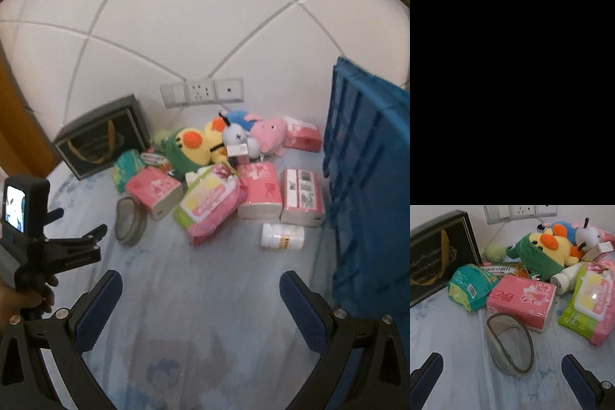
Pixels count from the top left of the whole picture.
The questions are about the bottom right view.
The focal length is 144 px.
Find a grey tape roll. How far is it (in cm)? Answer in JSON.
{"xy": [509, 343], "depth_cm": 25.8}
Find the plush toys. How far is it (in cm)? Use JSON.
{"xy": [550, 249], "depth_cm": 27.7}
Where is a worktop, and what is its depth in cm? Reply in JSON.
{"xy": [454, 400], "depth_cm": 20.7}
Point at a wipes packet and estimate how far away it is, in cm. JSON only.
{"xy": [592, 300], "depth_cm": 21.7}
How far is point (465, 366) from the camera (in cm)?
24.4
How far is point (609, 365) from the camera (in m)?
0.193
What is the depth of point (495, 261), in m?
0.401
